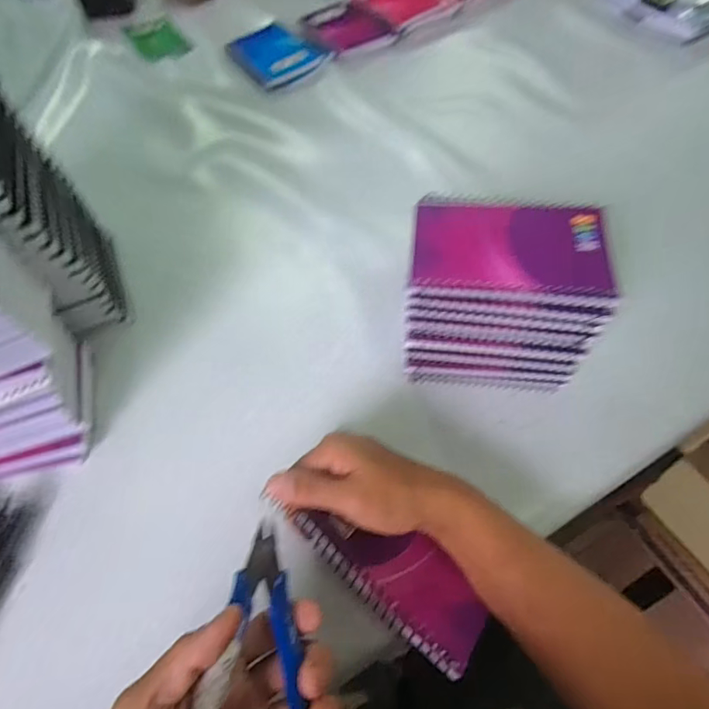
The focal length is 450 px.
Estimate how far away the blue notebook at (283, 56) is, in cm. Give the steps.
Edges: (225, 48), (329, 56)
Physical size ≈ 14.7 cm
Size in pixels = √((329 - 225)² + (56 - 48)²) = 104 px
Depth = focal length × physical size / size in pixels = 450 × 14.7 / 104 = 63.6 cm
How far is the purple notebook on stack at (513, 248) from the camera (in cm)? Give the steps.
Edges: (413, 241), (609, 253)
Physical size ≈ 13.4 cm
Size in pixels = √((609 - 413)² + (253 - 241)²) = 196 px
Depth = focal length × physical size / size in pixels = 450 × 13.4 / 196 = 30.8 cm
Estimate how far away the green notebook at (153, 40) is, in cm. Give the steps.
Edges: (123, 28), (192, 48)
Physical size ≈ 10.8 cm
Size in pixels = √((192 - 123)² + (48 - 28)²) = 72 px
Depth = focal length × physical size / size in pixels = 450 × 10.8 / 72 = 67.5 cm
